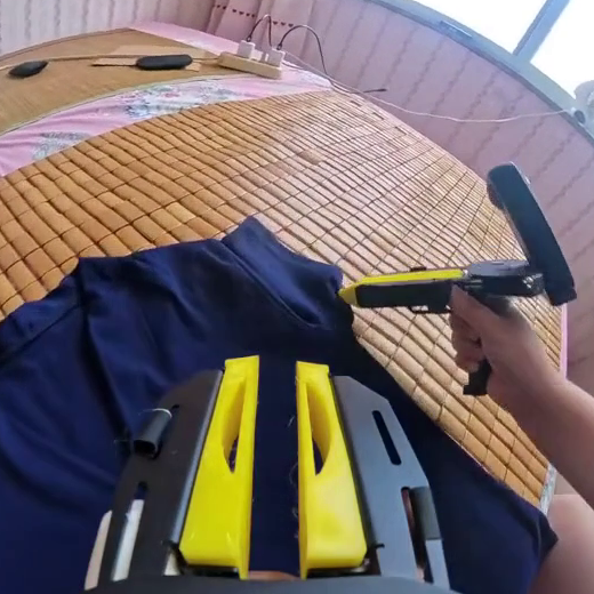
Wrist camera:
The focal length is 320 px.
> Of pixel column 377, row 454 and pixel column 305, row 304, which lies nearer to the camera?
pixel column 377, row 454
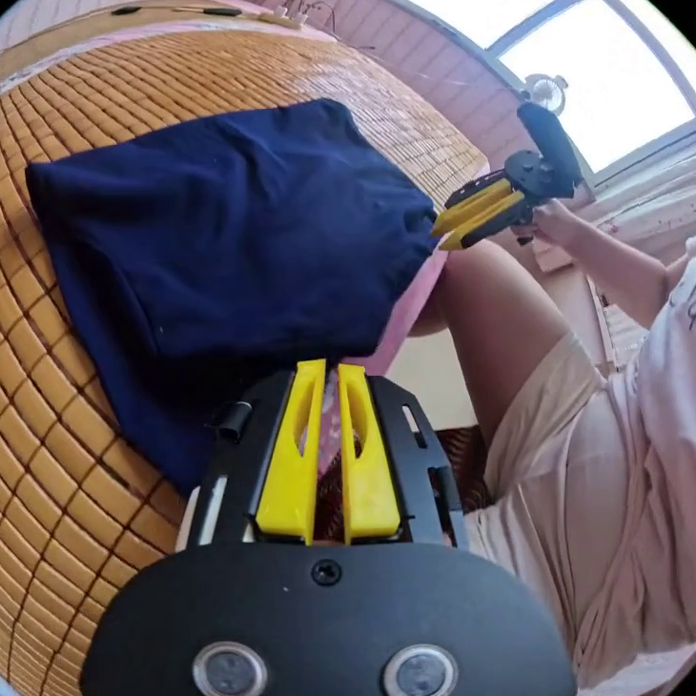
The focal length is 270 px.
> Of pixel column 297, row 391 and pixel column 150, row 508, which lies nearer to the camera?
pixel column 297, row 391
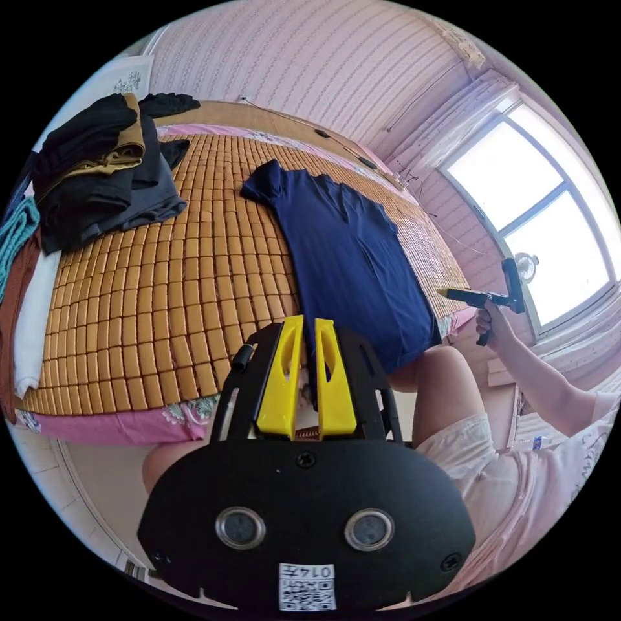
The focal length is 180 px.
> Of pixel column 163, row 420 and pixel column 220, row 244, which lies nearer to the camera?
pixel column 163, row 420
